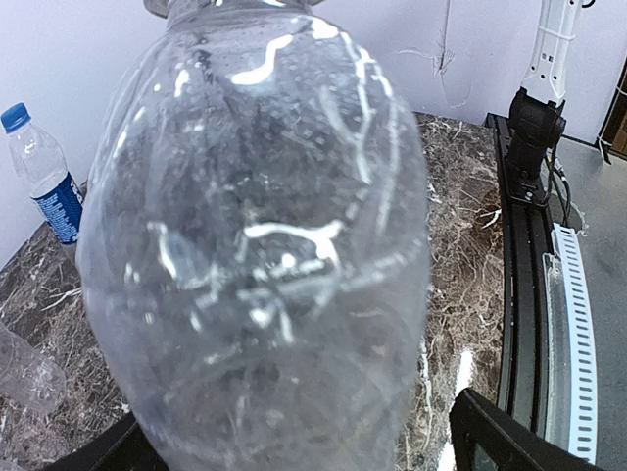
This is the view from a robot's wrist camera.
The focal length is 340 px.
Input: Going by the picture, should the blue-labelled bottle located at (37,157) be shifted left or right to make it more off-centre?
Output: left
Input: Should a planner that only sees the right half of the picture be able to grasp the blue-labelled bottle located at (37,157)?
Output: no
